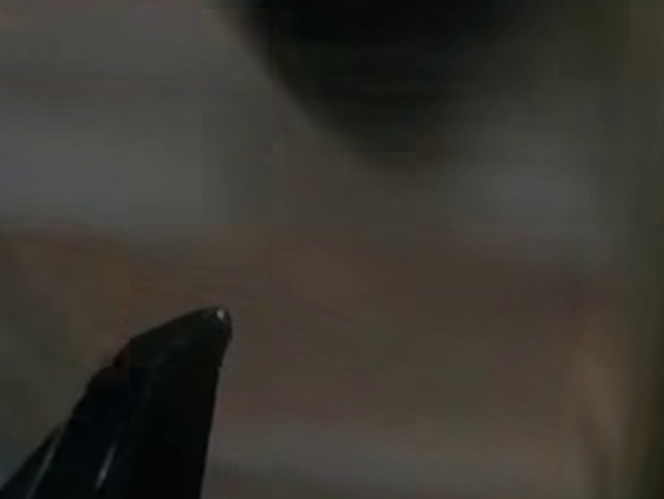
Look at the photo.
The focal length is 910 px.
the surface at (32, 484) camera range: 3 in
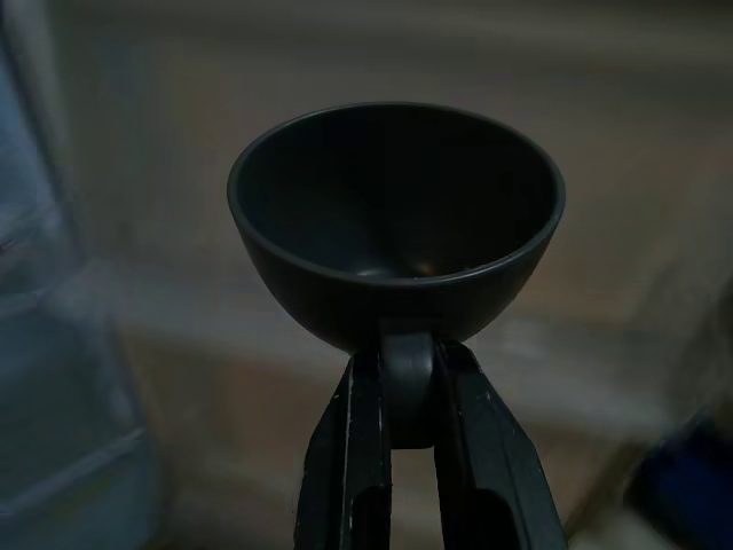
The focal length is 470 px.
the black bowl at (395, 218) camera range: 7 in
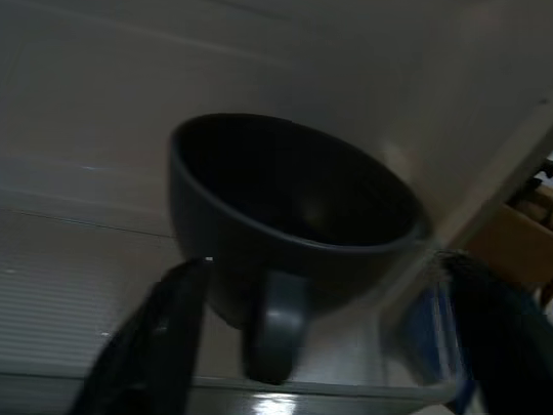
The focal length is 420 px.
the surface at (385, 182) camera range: 8 in
